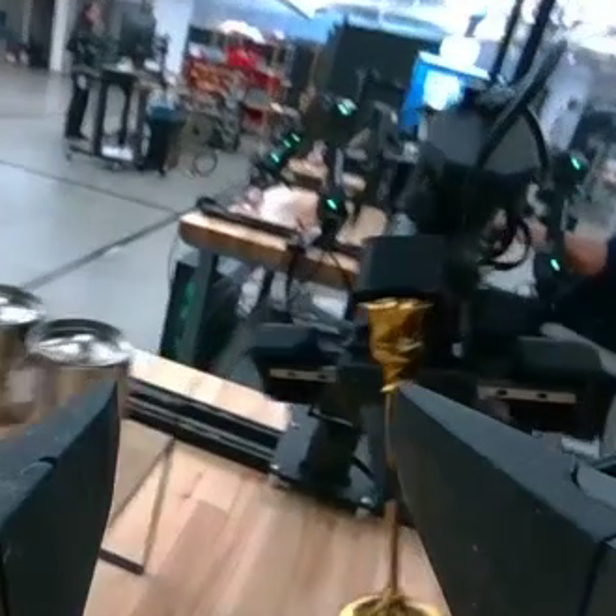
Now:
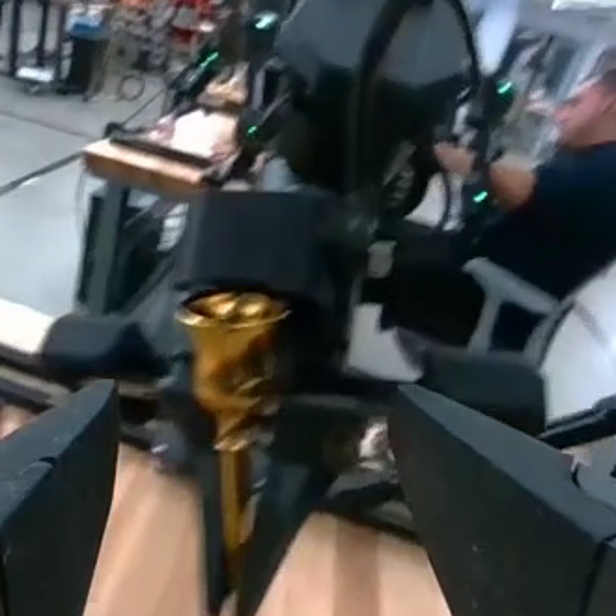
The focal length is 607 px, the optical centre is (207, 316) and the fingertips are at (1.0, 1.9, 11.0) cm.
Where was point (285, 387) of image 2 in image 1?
[423, 362]
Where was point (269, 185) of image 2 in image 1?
[401, 233]
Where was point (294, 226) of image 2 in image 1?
[432, 254]
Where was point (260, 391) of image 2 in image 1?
[412, 355]
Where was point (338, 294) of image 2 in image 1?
[456, 305]
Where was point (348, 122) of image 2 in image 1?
[462, 196]
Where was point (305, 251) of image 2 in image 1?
[439, 270]
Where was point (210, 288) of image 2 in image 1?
[373, 295]
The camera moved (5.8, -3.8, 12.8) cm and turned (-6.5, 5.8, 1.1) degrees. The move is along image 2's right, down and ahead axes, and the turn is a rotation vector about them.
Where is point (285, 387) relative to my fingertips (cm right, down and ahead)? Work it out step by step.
Match in image 1: (423, 362)
Lens distortion: small
Without the rotation = (423, 362) rotated by (6.5, -5.8, -1.1) degrees = (356, 289)
Shift in y = 289 − 387 = -98 px
Pixels from centre = 289 − 316 = -27 px
Depth = (focal length × move down − pixels from centre × move ahead) ÷ shift = (607 × (-3.8) − (-27) × 12.8) ÷ (-98) = (-2306.6 − (-345.6)) ÷ (-98) = -1961 ÷ (-98) = 20.0 cm
Right of the camera = (x − centre x) × depth ÷ focal length = (285 − 207) × 20.0 ÷ 607 = 2.6 cm
Down from the camera = (y − centre y) × depth ÷ focal length = (387 − 316) × 20.0 ÷ 607 = 2.3 cm
From the fingertips = (right, down, depth) − fingertips = (2.6, 2.3, 20.0) − (1.0, 1.9, 11.0) = (1.6, 0.4, 9.0) cm
Would closing now pinch that exact spot? no
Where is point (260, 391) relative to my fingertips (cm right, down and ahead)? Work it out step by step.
Match in image 1: (412, 355)
Lens distortion: small
Without the rotation = (412, 355) rotated by (6.5, -5.8, -1.1) degrees = (345, 283)
Shift in y = 283 − 391 = -108 px
Pixels from centre = 283 − 316 = -33 px
Depth = (focal length × move down − pixels from centre × move ahead) ÷ shift = (607 × (-3.8) − (-33) × 12.8) ÷ (-108) = (-2306.6 − (-422.4)) ÷ (-108) = -1884.2 ÷ (-108) = 17.4 cm
Right of the camera = (x − centre x) × depth ÷ focal length = (260 − 207) × 17.4 ÷ 607 = 1.5 cm
Down from the camera = (y − centre y) × depth ÷ focal length = (391 − 316) × 17.4 ÷ 607 = 2.1 cm
From the fingertips = (right, down, depth) − fingertips = (1.5, 2.1, 17.4) − (1.0, 1.9, 11.0) = (0.5, 0.2, 6.4) cm
Would closing now pinch that exact spot? no
